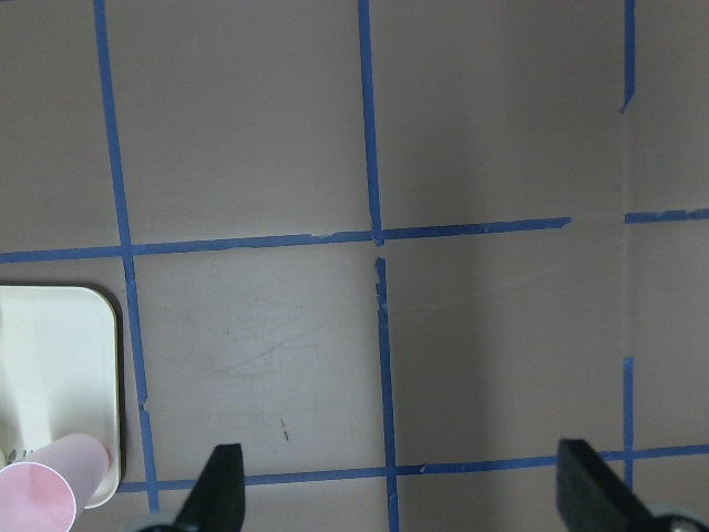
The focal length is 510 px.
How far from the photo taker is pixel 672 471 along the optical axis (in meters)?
0.53

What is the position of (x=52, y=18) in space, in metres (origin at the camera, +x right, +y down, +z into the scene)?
(-0.279, -0.225, 0.463)

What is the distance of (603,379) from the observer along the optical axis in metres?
0.51

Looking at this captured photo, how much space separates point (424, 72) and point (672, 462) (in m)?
0.47

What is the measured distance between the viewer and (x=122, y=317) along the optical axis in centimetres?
49.8

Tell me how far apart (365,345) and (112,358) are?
0.808 ft

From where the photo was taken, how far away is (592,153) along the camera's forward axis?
48.7cm

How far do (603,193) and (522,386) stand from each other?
20.4cm

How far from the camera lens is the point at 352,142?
48.1 centimetres

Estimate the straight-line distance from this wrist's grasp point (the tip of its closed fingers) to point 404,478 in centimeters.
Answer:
39.7

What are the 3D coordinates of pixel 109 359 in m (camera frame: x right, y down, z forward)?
(-0.244, 0.092, 0.498)

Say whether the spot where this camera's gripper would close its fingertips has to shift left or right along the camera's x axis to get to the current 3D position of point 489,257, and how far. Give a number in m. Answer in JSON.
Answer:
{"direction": "right", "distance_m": 0.114}

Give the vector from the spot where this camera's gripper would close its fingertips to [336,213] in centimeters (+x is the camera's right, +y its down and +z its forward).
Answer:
(-3.4, -10.8, 32.9)

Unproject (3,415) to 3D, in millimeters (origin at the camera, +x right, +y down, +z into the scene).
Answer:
(-352, 148, 504)

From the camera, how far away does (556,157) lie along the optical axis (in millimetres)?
487

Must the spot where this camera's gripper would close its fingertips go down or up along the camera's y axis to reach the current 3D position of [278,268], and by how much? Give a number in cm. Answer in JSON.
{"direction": "up", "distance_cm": 5.5}

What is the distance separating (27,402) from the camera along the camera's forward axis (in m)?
0.50

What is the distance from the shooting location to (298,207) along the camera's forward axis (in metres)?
0.49

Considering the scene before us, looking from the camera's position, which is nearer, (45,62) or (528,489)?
(45,62)

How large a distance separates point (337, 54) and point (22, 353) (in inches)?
16.37

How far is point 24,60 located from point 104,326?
0.840 ft

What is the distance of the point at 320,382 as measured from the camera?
509 millimetres

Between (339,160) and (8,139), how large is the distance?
310 millimetres
